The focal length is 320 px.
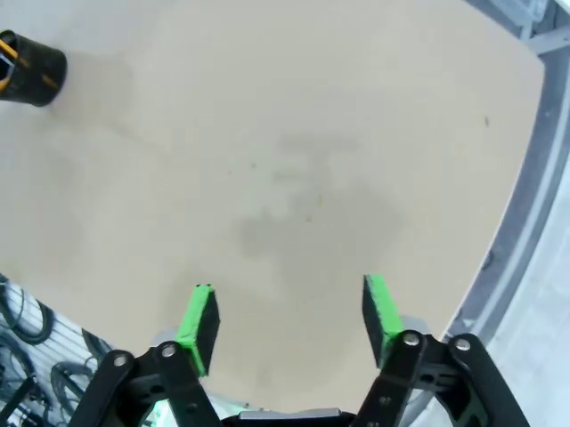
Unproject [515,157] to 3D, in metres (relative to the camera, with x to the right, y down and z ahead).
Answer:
(0.289, -0.080, 0.331)

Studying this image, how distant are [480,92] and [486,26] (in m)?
0.098

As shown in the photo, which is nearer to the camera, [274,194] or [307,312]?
[274,194]

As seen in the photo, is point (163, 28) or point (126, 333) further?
point (126, 333)

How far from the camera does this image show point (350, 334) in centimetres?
37.3

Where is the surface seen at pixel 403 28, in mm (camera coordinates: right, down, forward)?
(134, -218, 305)

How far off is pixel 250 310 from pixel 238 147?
0.184 m

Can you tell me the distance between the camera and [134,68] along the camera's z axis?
1.020ft

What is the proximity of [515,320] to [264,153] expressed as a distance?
1496 mm

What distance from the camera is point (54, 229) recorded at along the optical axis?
0.342 metres

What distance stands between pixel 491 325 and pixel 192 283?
4.955 feet

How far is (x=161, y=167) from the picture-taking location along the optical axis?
0.332 m

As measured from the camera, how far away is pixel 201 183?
0.336m

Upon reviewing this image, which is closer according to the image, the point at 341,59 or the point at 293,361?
the point at 341,59

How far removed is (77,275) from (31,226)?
0.098 metres

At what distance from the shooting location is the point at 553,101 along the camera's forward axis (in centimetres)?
112.8

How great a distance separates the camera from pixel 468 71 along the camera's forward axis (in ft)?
1.026

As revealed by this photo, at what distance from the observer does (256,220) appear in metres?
0.344

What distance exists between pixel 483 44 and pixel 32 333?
0.947 metres

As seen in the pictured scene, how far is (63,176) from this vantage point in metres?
0.331

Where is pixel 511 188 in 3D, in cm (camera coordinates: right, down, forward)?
(28.6, -4.2, 33.9)
